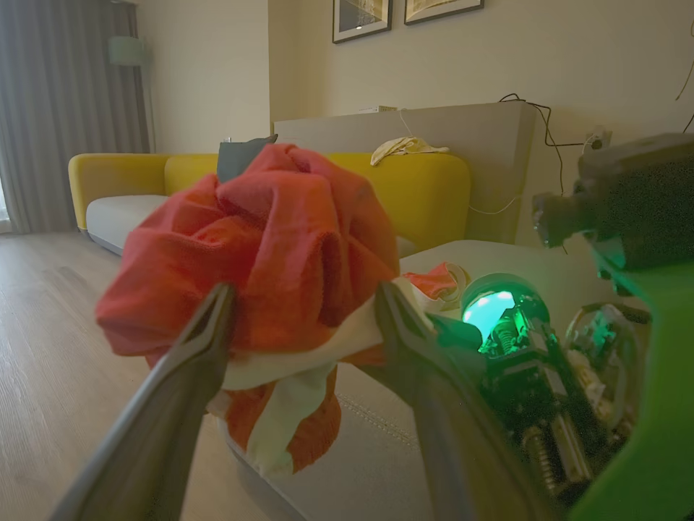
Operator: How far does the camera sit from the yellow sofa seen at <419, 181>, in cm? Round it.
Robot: 136 centimeters, roughly.
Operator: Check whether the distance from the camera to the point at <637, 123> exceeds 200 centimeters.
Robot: no
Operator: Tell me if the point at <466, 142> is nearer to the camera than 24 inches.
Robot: no
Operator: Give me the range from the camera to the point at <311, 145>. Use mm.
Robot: About 1908 millimeters from the camera.
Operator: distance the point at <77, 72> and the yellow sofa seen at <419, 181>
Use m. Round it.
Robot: Estimated: 3.21 meters.
